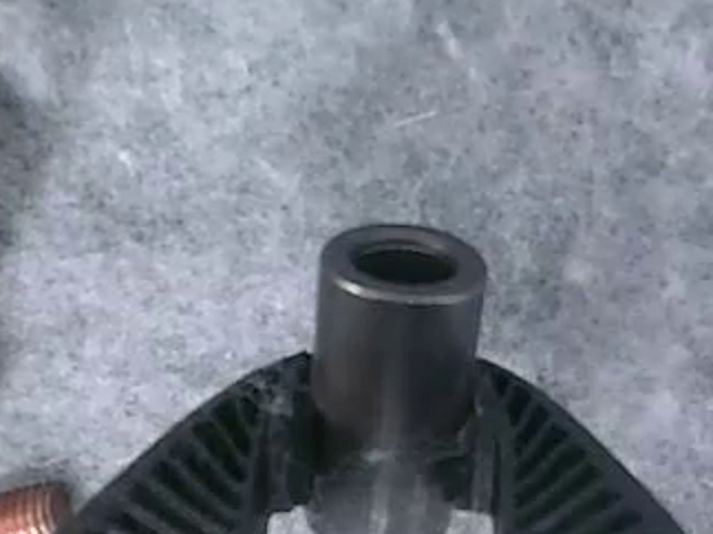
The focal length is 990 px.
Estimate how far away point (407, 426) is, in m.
0.110
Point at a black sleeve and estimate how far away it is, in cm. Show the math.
Location: (398, 362)
Opposite edges: (310, 386), (475, 396)
Span in pixels = √((475 − 310)² + (396 − 386)²) = 165 px
Actual span ≈ 1.9 cm
Distance from the camera = focal length × actual span / span in pixels = 990 × 1.9 / 165 = 11.4 cm
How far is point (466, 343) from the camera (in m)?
0.110
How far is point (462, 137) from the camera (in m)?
0.136
